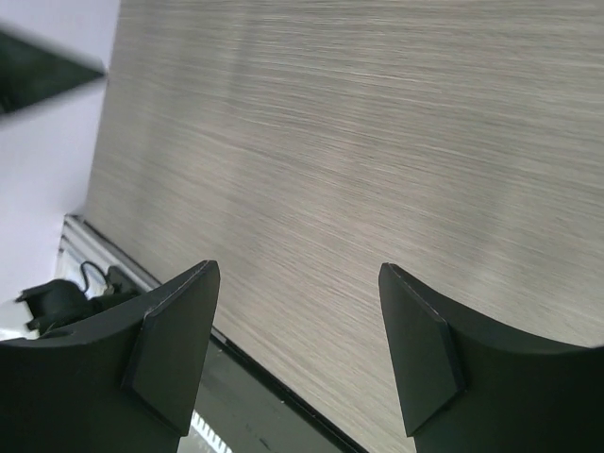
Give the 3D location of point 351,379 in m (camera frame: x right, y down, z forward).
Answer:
(0.046, 0.148, 0.355)

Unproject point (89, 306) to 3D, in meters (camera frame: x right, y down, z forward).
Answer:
(-0.287, 0.107, 0.490)

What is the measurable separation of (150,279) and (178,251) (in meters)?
0.083

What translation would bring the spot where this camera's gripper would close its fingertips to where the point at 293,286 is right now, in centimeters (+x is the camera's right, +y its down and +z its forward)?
(-0.8, 4.7, 24.7)

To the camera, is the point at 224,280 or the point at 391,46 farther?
the point at 224,280

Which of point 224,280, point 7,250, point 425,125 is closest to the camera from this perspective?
point 425,125

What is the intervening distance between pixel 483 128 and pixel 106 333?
0.294m

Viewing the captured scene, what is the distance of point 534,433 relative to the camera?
0.056 meters

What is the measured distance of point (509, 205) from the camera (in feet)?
0.901

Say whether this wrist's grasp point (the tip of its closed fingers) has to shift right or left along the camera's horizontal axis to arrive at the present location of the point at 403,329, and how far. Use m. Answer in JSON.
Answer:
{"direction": "right", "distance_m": 0.034}

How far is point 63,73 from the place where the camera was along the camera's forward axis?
26.9 cm

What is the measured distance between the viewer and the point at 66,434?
0.202 ft

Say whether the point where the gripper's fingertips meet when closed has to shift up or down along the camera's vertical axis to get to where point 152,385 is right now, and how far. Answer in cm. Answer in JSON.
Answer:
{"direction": "down", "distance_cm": 2.0}

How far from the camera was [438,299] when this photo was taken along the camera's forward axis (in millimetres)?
102

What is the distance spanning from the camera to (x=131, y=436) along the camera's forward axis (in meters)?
0.080

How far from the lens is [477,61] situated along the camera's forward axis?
0.287 metres

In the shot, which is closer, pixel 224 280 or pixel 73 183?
pixel 224 280

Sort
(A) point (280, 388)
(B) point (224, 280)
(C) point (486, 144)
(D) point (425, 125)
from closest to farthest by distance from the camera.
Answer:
(C) point (486, 144) < (D) point (425, 125) < (A) point (280, 388) < (B) point (224, 280)

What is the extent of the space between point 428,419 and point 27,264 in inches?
33.83

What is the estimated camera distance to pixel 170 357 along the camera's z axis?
9.8 cm

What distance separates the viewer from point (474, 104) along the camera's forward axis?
289 millimetres

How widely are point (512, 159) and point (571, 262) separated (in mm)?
83

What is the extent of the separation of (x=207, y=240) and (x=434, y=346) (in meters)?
0.422

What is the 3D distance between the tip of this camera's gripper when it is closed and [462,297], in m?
0.199

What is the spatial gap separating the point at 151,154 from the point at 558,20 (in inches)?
20.03

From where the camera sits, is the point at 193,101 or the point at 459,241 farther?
the point at 193,101

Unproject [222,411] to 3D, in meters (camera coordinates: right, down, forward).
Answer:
(-0.102, 0.233, 0.460)
